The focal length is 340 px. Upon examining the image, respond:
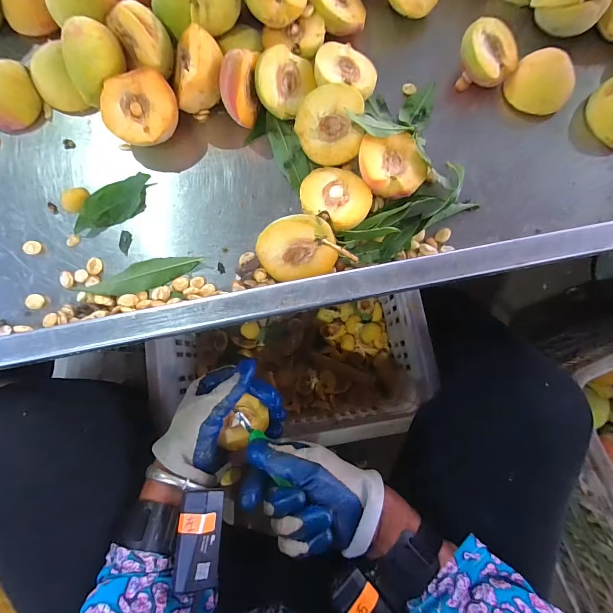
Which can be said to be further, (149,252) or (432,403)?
(432,403)

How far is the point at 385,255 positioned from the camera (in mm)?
302

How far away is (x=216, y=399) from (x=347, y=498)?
145mm

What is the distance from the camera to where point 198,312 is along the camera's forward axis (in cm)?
25.8

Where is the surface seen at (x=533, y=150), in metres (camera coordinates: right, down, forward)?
(0.224, -0.154, 0.336)

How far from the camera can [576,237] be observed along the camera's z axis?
270mm

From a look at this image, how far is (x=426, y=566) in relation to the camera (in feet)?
0.892

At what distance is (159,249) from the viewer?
321 mm

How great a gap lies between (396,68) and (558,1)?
0.500ft

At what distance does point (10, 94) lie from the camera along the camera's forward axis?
0.324 meters

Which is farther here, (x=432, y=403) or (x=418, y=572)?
(x=432, y=403)

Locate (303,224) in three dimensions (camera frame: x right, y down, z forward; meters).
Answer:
(-0.002, -0.065, 0.266)

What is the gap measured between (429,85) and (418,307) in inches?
9.58

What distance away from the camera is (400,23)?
0.370 meters

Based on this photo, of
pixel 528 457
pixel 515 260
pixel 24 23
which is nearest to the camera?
pixel 515 260

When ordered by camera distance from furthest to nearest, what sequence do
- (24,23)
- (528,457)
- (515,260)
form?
(24,23)
(528,457)
(515,260)

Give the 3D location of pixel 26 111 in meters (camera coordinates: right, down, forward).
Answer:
(-0.277, -0.193, 0.336)

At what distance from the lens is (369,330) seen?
0.550 meters

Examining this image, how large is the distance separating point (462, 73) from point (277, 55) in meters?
0.185

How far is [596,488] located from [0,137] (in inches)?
31.75

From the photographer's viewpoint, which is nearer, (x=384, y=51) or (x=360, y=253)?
(x=360, y=253)

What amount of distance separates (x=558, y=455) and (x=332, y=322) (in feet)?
1.158

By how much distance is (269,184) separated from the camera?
32.8 cm
